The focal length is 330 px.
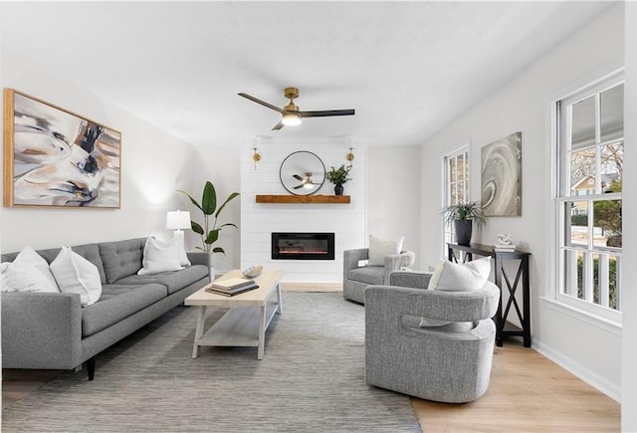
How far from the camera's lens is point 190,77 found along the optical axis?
3201 millimetres

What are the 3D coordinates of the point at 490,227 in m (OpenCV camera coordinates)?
(1.91, 0.12, 3.69)

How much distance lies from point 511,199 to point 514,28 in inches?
61.4

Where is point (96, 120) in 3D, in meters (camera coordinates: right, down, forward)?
(-2.45, -1.05, 3.64)

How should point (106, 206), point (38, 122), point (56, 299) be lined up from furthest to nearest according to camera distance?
point (106, 206)
point (38, 122)
point (56, 299)

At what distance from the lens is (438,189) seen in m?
5.46

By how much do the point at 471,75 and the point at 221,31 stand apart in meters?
2.29

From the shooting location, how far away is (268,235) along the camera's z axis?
18.9ft

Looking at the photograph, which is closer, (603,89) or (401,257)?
(603,89)

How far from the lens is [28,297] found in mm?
2137

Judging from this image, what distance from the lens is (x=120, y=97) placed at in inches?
147

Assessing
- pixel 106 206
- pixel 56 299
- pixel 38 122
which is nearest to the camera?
pixel 56 299

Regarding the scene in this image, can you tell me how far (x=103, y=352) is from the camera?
111 inches

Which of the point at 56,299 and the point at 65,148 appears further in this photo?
the point at 65,148

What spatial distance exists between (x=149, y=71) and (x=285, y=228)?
3261 mm

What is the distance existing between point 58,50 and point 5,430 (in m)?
2.72

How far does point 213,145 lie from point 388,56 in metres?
4.22

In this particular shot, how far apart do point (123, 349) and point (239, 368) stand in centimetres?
111

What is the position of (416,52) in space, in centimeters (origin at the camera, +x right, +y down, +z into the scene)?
(81, -135, 272)

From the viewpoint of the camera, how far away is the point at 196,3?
213 cm

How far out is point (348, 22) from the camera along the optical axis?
7.61 feet

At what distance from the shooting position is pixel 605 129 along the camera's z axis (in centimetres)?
235

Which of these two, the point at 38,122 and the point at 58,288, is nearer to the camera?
the point at 58,288
